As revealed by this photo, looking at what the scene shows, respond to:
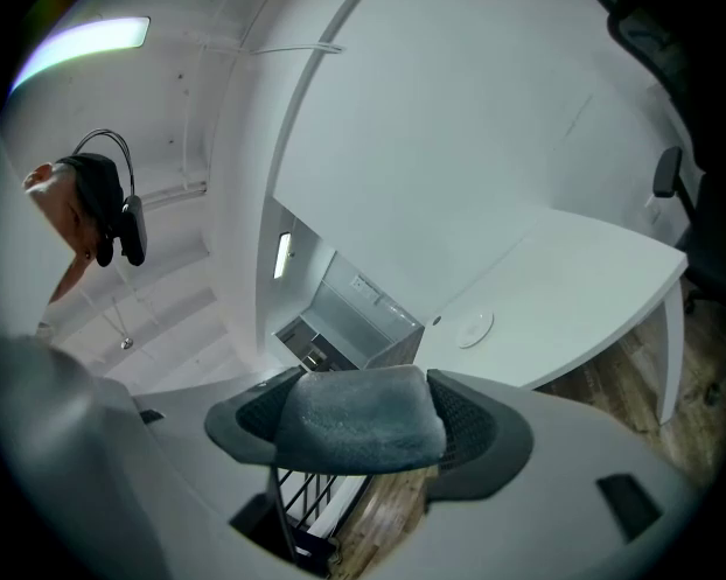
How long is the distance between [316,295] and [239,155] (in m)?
4.22

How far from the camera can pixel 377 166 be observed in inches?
30.23

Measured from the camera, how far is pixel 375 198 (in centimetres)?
86.2

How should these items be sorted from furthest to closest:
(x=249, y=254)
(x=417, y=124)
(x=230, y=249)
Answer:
(x=230, y=249)
(x=249, y=254)
(x=417, y=124)

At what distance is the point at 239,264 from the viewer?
76.53 inches

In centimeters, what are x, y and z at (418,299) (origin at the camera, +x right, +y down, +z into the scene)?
(32.9, 5.6, 101.8)

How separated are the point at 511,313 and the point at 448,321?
361 millimetres

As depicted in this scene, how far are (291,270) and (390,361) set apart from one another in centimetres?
335.0

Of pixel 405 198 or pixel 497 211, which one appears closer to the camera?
pixel 497 211

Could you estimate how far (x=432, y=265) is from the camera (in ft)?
2.89

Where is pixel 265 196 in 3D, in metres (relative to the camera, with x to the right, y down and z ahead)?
(-0.772, -0.735, 1.187)

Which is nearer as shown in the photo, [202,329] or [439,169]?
[439,169]

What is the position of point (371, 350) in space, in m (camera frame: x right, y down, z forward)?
(0.261, 1.826, 5.133)

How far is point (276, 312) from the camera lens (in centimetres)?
475.8

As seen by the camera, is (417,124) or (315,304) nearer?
(417,124)

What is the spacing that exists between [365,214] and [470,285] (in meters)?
0.68

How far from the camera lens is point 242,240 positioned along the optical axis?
5.463 ft

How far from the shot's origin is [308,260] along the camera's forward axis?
432.9 cm

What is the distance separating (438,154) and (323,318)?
531.3cm

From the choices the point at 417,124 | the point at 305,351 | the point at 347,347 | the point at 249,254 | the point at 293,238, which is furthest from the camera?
the point at 347,347

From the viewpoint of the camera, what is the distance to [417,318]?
1.08 metres

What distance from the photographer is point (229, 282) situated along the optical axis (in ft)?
8.19

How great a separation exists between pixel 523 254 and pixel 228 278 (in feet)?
11.12
